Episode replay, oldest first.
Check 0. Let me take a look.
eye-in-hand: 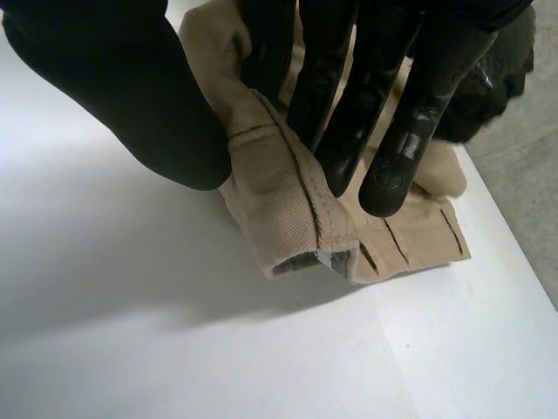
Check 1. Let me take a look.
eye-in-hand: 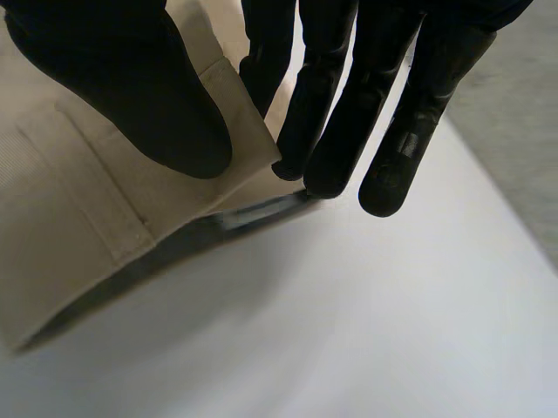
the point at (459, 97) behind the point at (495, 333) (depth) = 13.7 cm
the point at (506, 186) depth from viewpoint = 58.0 cm
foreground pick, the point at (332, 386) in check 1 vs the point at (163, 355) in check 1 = the point at (163, 355) in check 1
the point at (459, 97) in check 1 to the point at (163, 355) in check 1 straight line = 59.8 cm
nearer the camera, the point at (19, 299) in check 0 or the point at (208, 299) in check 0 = the point at (19, 299) in check 0
